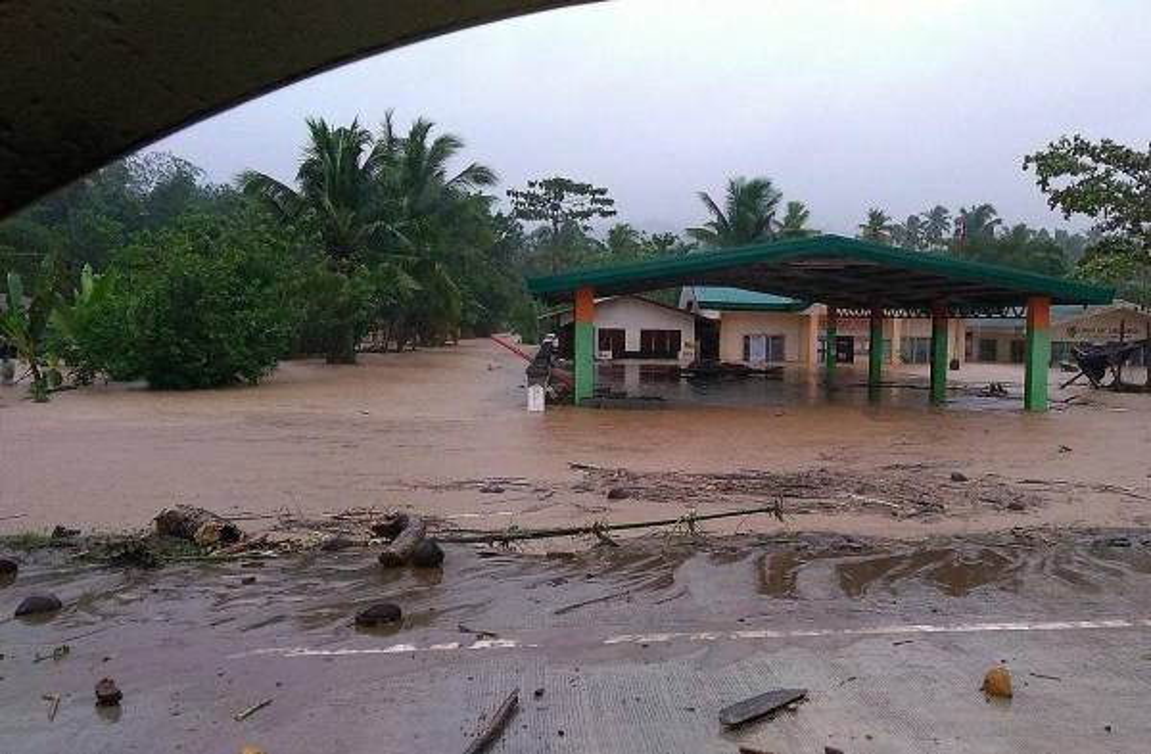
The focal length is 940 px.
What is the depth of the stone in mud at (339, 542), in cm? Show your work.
Opposite edges: (319, 542), (358, 542)
Actual span ≈ 31.9 cm
Span in the image = 358 - 319 = 39 px
Depth = focal length × actual span / span in the image = 940 × 31.9 / 39 = 768.9 cm
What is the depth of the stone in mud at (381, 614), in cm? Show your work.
Opposite edges: (353, 618), (402, 610)
Actual span ≈ 30.8 cm
Span in the image = √((402 - 353)² + (618 - 610)²) = 50 px
Depth = focal length × actual span / span in the image = 940 × 30.8 / 50 = 579.0 cm
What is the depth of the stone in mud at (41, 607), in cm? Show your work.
Opposite edges: (14, 611), (61, 601)
Actual span ≈ 31.3 cm
Span in the image = √((61 - 14)² + (611 - 601)²) = 48 px
Depth = focal length × actual span / span in the image = 940 × 31.3 / 48 = 613.0 cm
